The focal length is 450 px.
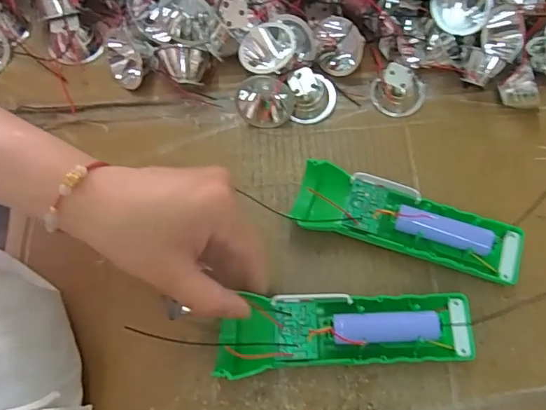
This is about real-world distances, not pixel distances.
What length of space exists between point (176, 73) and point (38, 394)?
0.752 feet

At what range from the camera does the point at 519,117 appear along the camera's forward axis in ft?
1.09

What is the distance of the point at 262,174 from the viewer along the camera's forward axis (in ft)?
1.15

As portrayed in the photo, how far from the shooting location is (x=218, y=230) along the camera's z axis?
25.3cm

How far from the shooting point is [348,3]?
36.2 centimetres

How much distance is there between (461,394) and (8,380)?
24.7cm

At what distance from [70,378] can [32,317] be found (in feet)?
0.13

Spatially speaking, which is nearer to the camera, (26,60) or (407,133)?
(407,133)

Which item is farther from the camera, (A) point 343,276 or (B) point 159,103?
(B) point 159,103

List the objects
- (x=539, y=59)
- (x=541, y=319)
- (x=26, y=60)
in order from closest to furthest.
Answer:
(x=541, y=319)
(x=539, y=59)
(x=26, y=60)

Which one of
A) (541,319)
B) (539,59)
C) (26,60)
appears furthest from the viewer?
(26,60)

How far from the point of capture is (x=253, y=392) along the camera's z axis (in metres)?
0.29

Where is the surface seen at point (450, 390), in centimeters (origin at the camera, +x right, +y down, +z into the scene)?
(11.2, 11.7, 26.3)

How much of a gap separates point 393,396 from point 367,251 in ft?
0.33

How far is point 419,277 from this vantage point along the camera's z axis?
0.30 m

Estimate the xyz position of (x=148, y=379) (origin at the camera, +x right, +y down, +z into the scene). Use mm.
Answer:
(-78, 112, 300)

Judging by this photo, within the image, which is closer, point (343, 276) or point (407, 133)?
point (343, 276)

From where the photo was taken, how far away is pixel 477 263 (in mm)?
278

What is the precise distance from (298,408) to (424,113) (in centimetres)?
24.1

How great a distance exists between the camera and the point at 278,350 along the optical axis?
10.53 inches

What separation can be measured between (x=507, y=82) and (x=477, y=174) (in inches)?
3.00

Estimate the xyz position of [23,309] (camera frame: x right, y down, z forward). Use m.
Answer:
(-0.134, 0.058, 0.270)

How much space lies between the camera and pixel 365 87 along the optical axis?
364 mm
